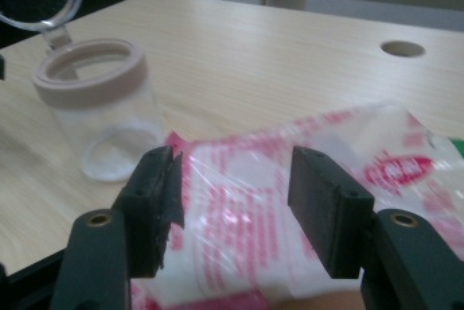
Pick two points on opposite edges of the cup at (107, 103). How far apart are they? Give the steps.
Real span ≈ 7.3 cm
Opposite edges: (62, 130), (149, 80)
Apparent span = √((149 - 62)² + (130 - 80)²) = 100 px
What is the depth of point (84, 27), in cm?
53.0
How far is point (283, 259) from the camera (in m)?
0.134
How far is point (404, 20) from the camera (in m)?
1.596
